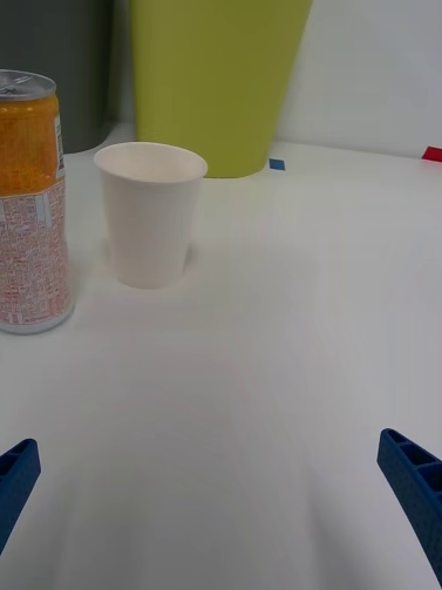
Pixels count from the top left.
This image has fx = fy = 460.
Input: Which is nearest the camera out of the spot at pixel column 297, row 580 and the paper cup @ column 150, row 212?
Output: the spot at pixel column 297, row 580
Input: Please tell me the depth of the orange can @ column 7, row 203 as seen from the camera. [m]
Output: 0.219 metres
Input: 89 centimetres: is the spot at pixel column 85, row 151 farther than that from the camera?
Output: no
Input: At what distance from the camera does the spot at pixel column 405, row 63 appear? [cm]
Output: 60.5 centimetres
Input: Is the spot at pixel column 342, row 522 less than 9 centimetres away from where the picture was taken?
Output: no
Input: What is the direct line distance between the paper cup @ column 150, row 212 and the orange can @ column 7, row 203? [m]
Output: 0.086 metres
